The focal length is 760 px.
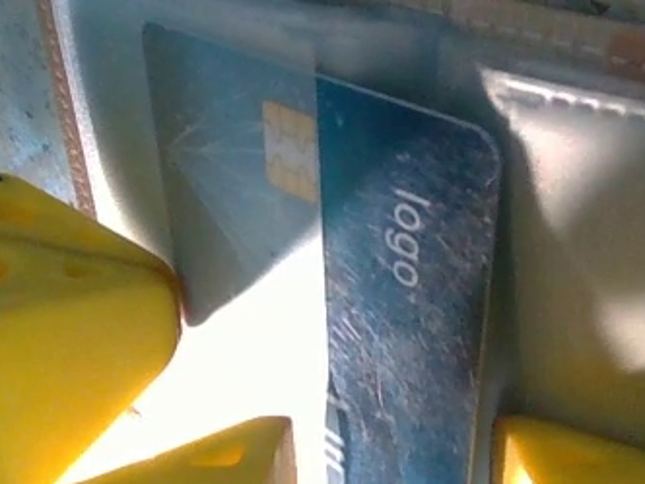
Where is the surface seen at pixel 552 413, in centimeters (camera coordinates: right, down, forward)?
(2.5, 1.9, 8.4)

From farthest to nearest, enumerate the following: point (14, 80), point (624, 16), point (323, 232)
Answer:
1. point (14, 80)
2. point (323, 232)
3. point (624, 16)

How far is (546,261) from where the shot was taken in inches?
2.97

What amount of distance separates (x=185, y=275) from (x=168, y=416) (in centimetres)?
4.8

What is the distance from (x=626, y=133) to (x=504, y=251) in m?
0.018

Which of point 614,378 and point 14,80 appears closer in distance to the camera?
point 614,378

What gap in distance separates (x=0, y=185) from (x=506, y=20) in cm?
8.8

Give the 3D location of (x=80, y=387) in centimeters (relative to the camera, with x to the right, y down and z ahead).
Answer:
(-3.2, 1.9, 10.6)

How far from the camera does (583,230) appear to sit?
7.2 centimetres

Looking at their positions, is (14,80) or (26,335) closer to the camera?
(26,335)

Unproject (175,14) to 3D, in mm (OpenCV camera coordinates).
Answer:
(-19, -29, 98)

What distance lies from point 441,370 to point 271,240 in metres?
0.029

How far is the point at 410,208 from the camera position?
0.080 m

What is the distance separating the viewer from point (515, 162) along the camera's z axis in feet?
0.237

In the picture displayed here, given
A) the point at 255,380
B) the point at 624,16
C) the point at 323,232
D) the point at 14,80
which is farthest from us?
the point at 14,80

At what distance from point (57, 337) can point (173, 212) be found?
0.087 ft

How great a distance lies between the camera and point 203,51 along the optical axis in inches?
3.78

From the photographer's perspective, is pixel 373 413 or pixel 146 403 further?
pixel 146 403

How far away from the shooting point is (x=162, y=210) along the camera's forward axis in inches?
4.74

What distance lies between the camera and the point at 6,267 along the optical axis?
104 millimetres

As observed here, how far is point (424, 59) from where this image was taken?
0.244ft

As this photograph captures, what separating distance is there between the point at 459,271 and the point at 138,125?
5.8 centimetres

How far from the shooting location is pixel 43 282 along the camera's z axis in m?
0.103
